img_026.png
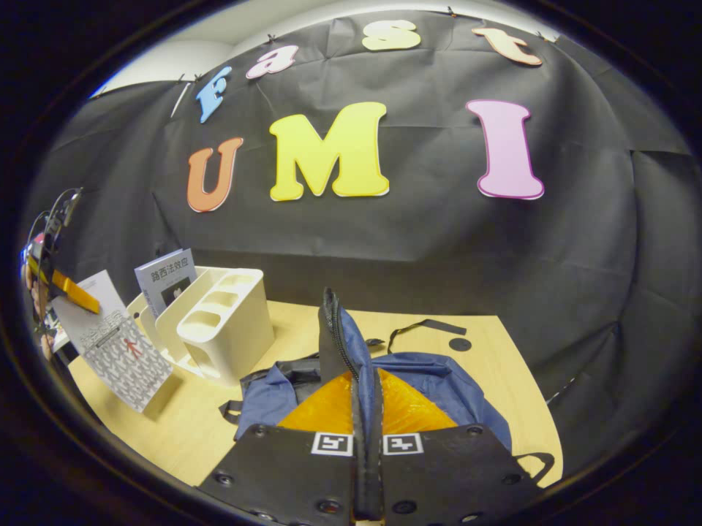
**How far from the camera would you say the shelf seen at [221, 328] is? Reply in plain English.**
It's roughly 34.6cm from the lens.

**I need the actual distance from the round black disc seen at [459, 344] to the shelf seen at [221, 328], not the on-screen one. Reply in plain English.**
About 50.3cm.

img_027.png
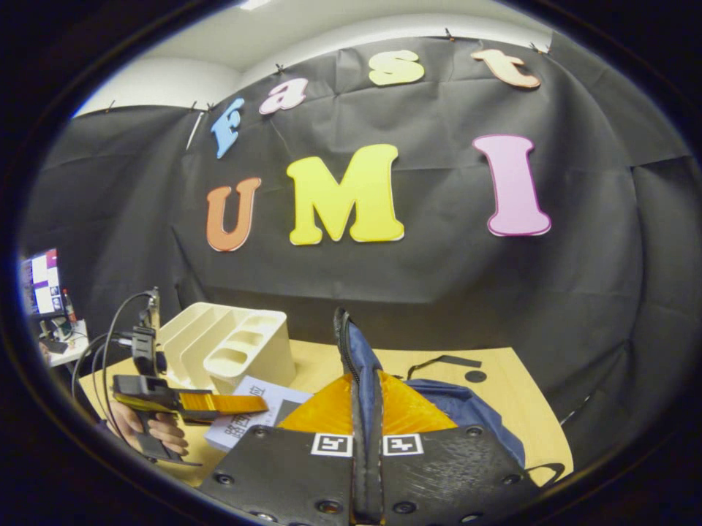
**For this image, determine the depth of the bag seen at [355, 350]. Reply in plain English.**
The bag seen at [355, 350] sits about 14.7cm away.

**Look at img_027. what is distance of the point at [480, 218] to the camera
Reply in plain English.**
50.2cm or so.

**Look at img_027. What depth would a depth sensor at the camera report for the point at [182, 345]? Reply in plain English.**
Around 45.7cm.

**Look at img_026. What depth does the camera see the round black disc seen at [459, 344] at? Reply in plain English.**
48.9cm, roughly.

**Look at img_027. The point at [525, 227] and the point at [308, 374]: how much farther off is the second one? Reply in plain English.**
Just about 10.7cm.

